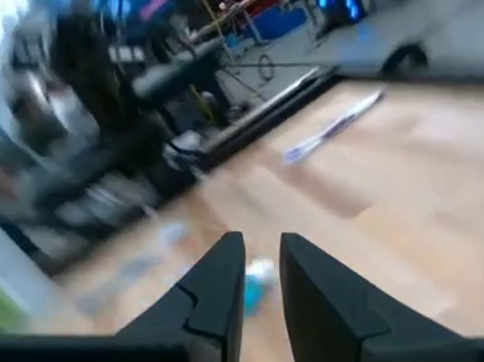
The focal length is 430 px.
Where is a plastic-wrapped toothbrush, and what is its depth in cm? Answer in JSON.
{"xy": [307, 147], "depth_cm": 62.8}
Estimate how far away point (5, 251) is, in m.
0.652
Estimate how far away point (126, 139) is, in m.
0.716
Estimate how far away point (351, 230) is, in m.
0.412
